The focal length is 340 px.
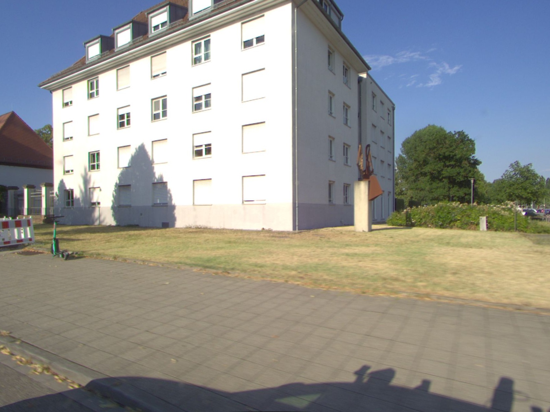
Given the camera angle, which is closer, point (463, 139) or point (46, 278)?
point (46, 278)

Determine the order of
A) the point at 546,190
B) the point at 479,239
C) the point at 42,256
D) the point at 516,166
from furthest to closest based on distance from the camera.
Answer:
the point at 516,166, the point at 546,190, the point at 479,239, the point at 42,256

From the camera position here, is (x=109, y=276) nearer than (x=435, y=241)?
Yes

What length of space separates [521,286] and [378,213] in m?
25.7

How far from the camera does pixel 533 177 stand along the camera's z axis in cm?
3300

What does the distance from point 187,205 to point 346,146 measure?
1177cm

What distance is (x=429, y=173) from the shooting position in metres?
72.2

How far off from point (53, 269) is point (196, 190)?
40.4 feet

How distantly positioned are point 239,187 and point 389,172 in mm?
21990

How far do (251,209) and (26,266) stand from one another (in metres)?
10.9

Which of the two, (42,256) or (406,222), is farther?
(406,222)

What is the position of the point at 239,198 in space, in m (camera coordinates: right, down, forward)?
(-2.01, -0.37, 18.70)

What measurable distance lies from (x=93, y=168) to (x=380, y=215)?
25.1 metres

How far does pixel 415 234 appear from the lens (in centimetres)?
1678

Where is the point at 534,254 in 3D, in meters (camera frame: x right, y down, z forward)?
(7.90, 1.42, 10.40)

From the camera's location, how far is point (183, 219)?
68.7 ft

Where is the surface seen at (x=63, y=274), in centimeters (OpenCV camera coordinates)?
(-488, 153, 768)

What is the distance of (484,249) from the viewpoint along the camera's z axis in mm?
11650

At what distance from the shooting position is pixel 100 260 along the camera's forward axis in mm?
9527

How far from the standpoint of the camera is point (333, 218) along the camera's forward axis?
2153 cm

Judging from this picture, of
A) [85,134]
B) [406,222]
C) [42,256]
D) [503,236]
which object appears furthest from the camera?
[85,134]

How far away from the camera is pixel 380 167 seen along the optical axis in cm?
3170

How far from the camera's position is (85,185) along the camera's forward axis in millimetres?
26677
